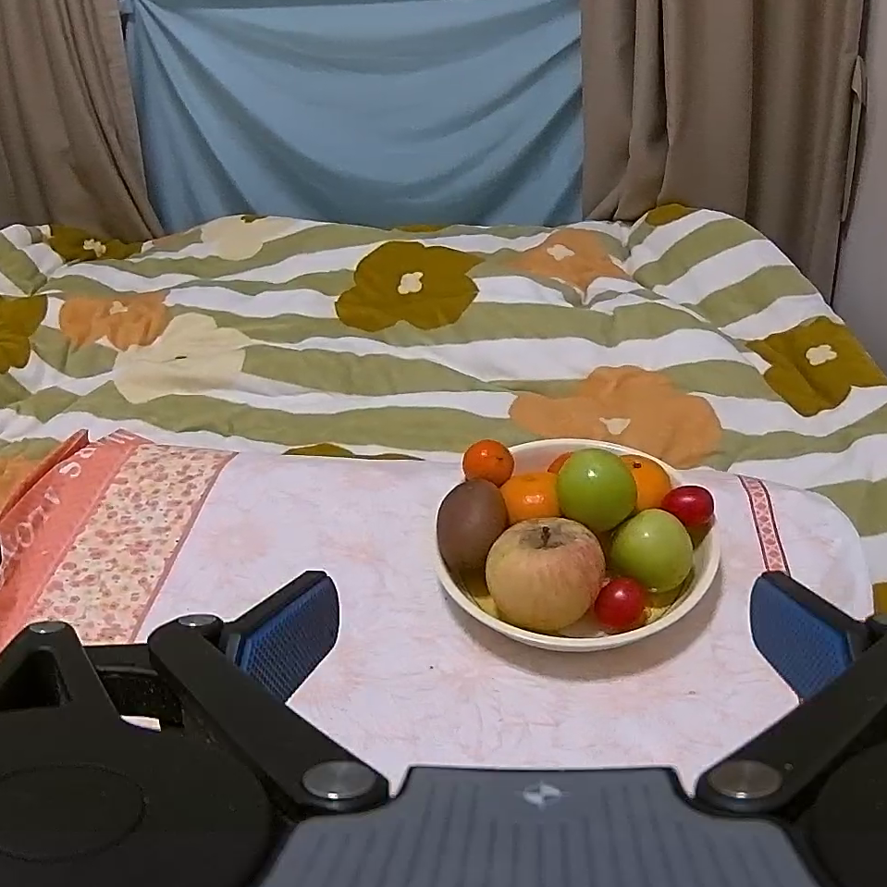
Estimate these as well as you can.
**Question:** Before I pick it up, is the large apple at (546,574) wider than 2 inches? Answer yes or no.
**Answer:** Yes.

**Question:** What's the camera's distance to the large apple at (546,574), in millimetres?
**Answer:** 397 millimetres or so.

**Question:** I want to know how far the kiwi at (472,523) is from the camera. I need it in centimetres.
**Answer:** The depth is 44.2 centimetres.

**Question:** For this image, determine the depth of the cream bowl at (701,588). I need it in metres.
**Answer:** Maybe 0.423 metres.

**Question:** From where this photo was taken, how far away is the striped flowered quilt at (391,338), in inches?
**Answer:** It's roughly 42.3 inches from the lens.

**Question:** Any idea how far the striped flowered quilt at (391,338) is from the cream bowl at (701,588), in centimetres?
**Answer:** Looks like 76.9 centimetres.

